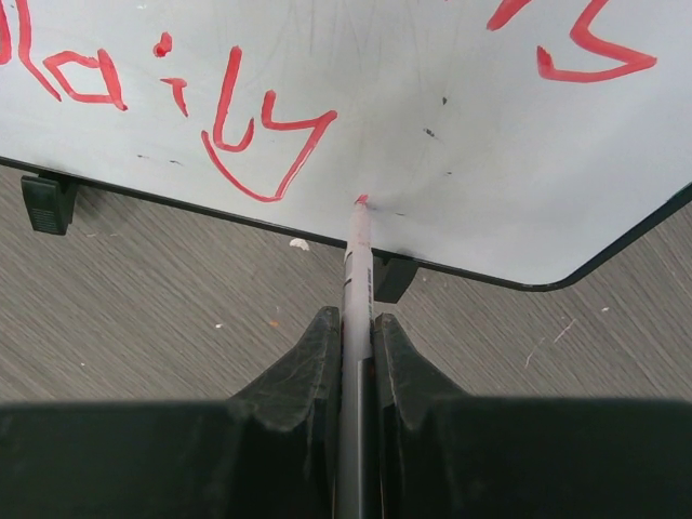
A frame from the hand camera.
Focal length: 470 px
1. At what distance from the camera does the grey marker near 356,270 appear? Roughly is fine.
The range from the camera to the grey marker near 356,270 is 6 in.
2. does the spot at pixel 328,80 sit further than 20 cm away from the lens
No.
